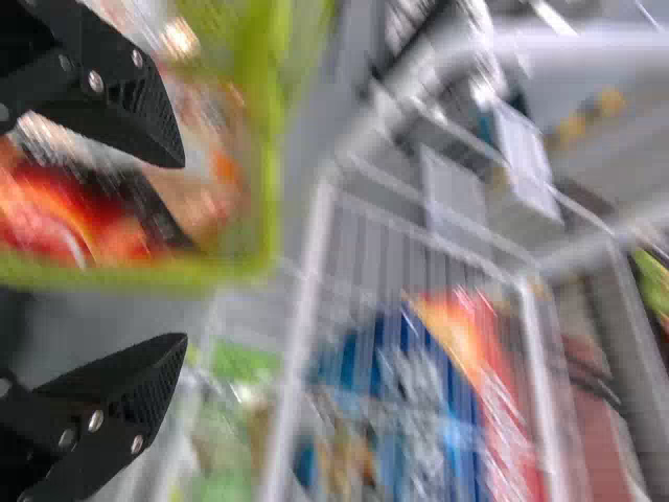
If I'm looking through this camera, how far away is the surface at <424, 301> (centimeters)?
40.1 cm.
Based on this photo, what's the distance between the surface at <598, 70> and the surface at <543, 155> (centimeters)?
40.9 cm.
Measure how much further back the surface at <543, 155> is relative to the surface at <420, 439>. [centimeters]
141.5 cm.
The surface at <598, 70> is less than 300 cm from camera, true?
Yes.
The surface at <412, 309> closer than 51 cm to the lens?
Yes.
